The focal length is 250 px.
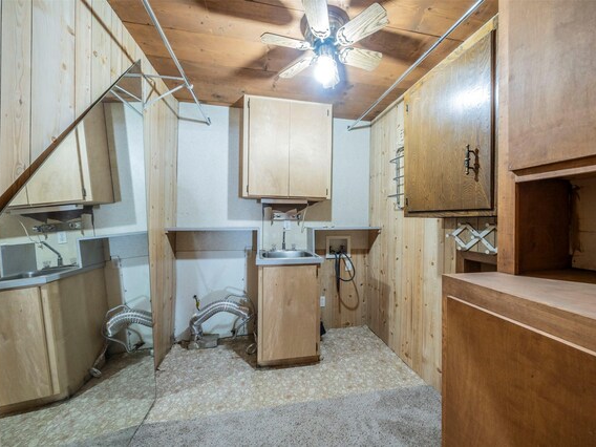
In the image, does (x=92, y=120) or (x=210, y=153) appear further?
(x=210, y=153)

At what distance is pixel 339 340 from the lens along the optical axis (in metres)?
2.56

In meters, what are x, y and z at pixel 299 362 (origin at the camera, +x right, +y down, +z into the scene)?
(0.03, 1.22, 2.16)

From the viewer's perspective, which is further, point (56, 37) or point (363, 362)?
point (363, 362)

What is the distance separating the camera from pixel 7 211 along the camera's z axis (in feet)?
2.85

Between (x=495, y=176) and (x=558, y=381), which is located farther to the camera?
(x=495, y=176)

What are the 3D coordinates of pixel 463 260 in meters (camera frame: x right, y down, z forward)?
(1.06, 0.24, 1.51)

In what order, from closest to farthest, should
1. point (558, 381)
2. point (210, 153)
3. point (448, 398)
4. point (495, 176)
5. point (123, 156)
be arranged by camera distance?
point (558, 381), point (448, 398), point (495, 176), point (123, 156), point (210, 153)

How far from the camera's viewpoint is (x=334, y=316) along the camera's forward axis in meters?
2.86

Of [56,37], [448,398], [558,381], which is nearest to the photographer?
[558,381]

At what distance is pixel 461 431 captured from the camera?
0.70 meters

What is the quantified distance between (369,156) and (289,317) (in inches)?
80.0

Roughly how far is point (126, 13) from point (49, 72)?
77 centimetres

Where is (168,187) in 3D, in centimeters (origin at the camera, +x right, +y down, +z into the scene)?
(-122, -34, 243)

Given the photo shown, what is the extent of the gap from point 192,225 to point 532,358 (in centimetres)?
273

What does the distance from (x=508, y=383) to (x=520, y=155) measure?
2.08 feet

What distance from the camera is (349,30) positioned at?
1338 mm

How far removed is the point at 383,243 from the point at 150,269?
2.13 metres

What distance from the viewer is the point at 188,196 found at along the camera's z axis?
2692 mm

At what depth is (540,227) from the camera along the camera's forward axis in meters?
0.81

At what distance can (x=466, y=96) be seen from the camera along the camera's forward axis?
1.05 metres

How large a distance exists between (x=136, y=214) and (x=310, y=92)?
1777 mm

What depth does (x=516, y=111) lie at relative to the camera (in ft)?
2.37
